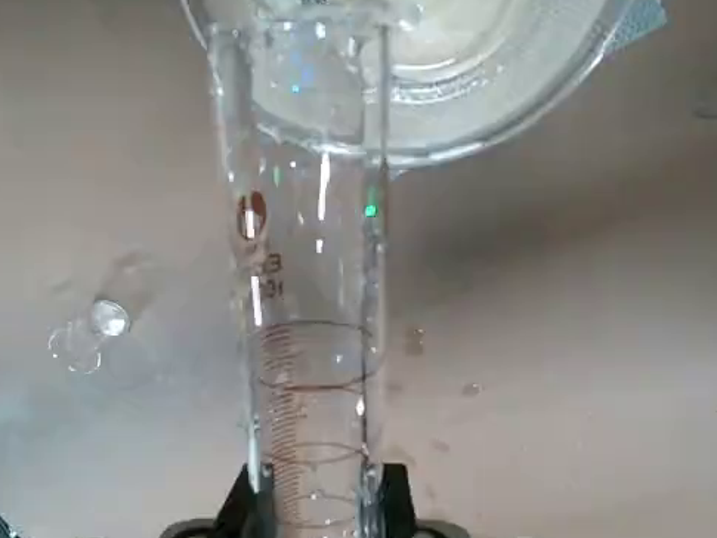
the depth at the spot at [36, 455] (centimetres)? 51.4 centimetres.
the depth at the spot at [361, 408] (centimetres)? 10.4 centimetres.
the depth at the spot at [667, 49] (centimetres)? 33.2 centimetres.
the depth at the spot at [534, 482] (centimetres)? 46.0 centimetres.
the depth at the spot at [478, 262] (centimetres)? 39.3 centimetres.
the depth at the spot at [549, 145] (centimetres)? 35.9 centimetres.
